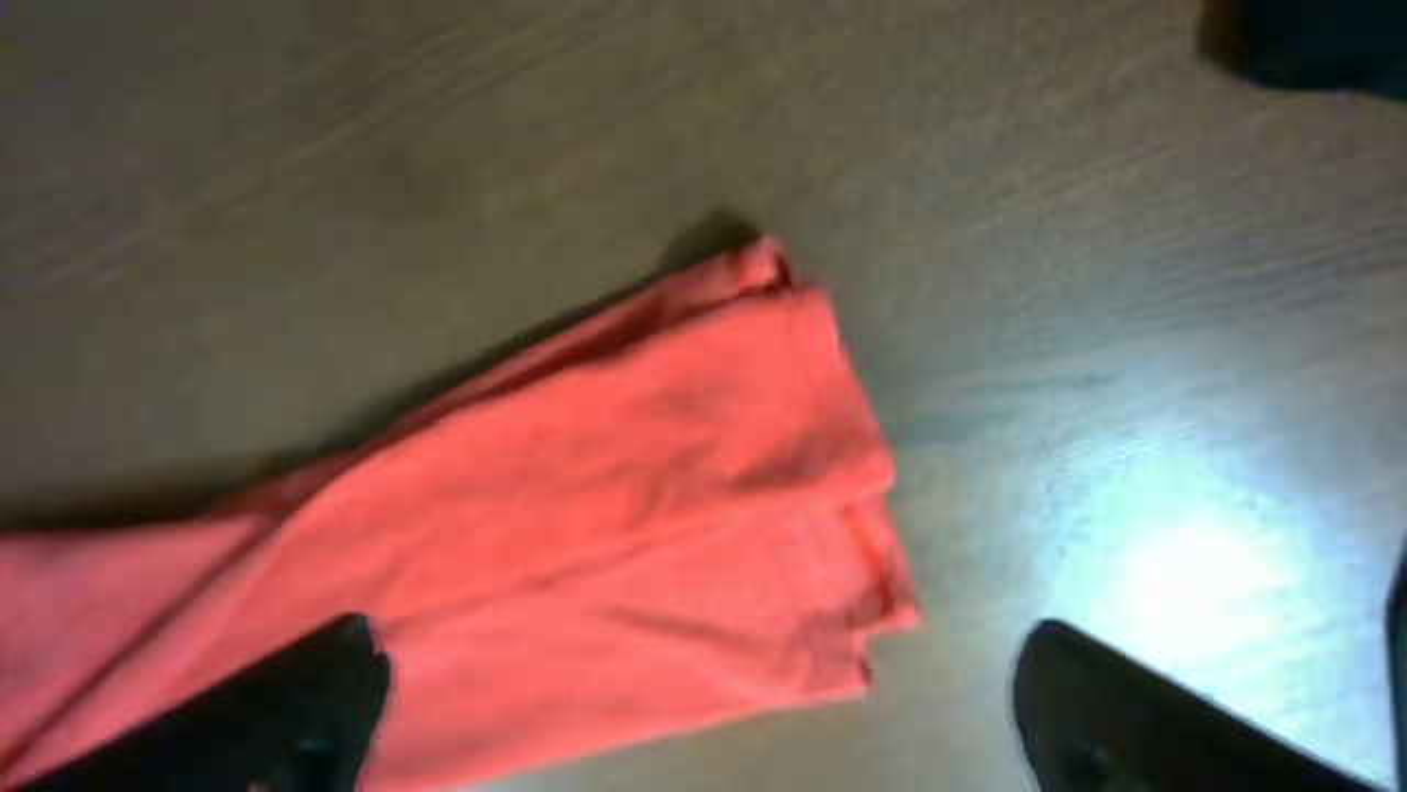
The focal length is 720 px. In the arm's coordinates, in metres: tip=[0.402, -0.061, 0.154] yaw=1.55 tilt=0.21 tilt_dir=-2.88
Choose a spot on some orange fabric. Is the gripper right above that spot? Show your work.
Orange fabric: pixel (603, 537)
Going straight down, the gripper lands at: (726, 399)
Gap right in the image: about -0.042 m
Gap up in the image: about -0.050 m
Image right, in the arm's axes = (cos(yaw), sin(yaw)) = (cos(1.55), sin(1.55)) = (0.021, 1.000)
Image up, in the arm's axes = (-sin(yaw), cos(yaw)) = (-1.000, 0.021)
Move = gap right * image right + gap up * image up = -0.042 * (0.021, 1.000) + (-0.050) * (-1.000, 0.021) = (0.049, -0.043) m
Goal = tip + move = (0.402, -0.061) + (0.049, -0.043) = (0.451, -0.104) m
Distance to move = sqrt(0.049^2 + (-0.043)^2) = 0.065 m
Lined up (within 0.02 m)? 0.065 >= 0.02, so no
